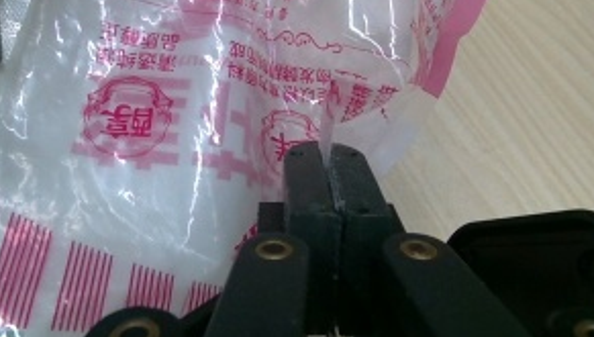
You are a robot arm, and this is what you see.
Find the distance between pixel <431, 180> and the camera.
approx. 10.1 in
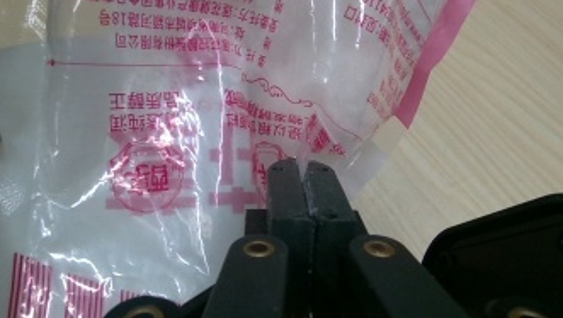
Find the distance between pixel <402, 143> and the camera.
approx. 10.4 in
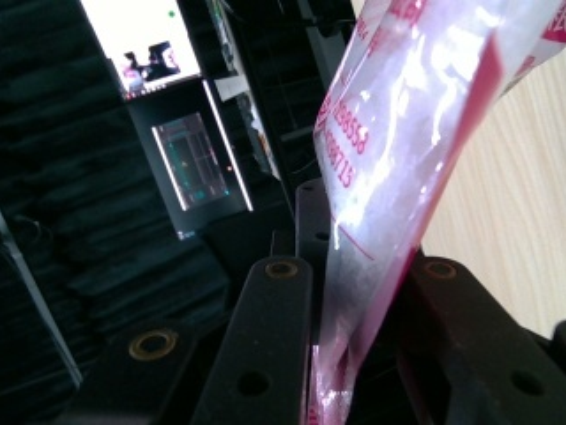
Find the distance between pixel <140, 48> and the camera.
approx. 67.1 in
